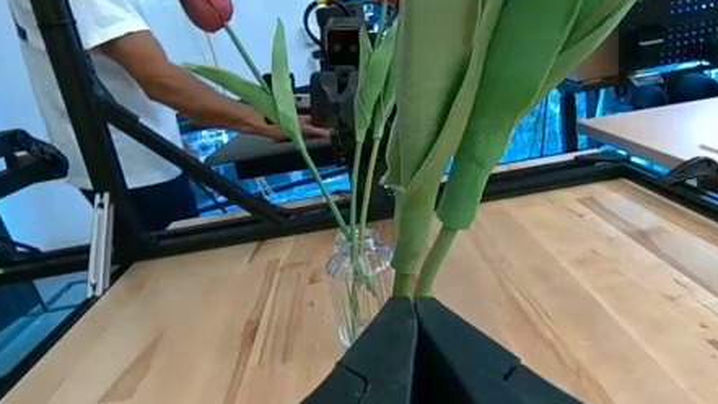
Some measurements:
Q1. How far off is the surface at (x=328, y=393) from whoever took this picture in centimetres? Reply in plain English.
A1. Roughly 6.5 centimetres.

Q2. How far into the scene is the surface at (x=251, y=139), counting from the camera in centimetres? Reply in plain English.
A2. It's roughly 129.4 centimetres from the lens.

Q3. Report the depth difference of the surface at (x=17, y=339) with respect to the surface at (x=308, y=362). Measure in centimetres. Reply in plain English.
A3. About 232.4 centimetres further away.

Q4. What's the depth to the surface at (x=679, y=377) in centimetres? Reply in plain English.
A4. I'd say 34.7 centimetres.

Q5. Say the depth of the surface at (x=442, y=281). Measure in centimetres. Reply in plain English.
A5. I'd estimate 55.0 centimetres.

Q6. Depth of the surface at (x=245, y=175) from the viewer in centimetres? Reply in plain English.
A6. 118.1 centimetres.

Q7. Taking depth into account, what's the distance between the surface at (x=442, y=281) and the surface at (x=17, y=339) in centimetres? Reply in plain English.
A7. I get 299.0 centimetres.

